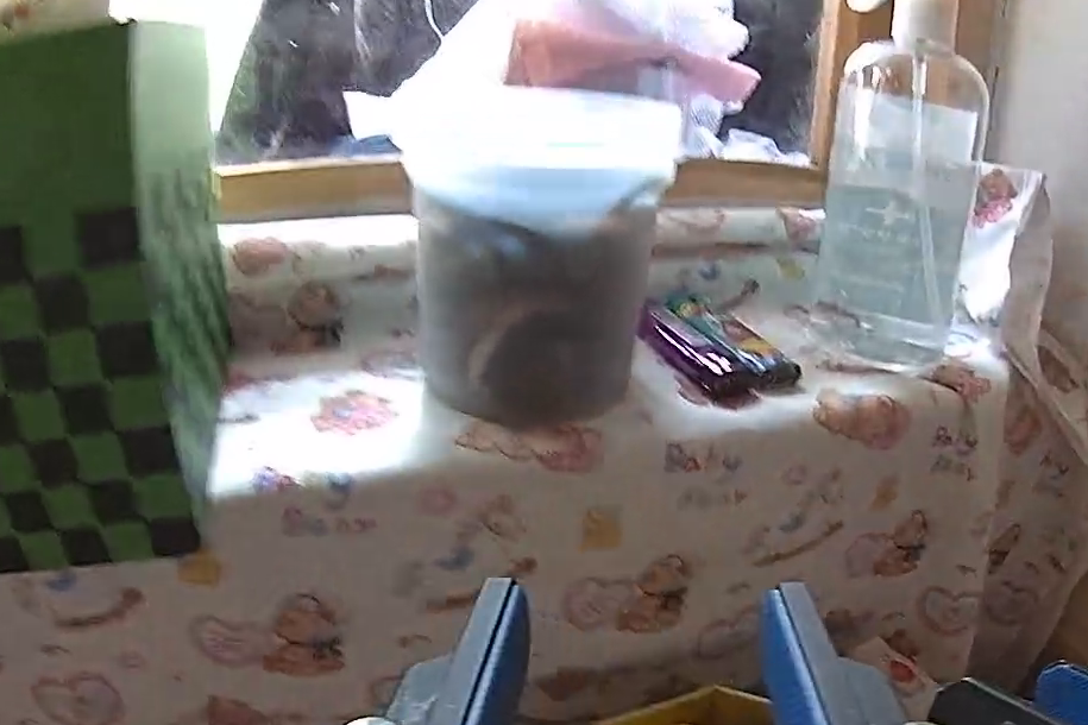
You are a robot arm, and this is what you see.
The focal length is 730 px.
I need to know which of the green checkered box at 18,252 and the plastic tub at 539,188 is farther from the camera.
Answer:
plastic tub
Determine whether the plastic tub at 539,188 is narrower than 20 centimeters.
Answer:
Yes
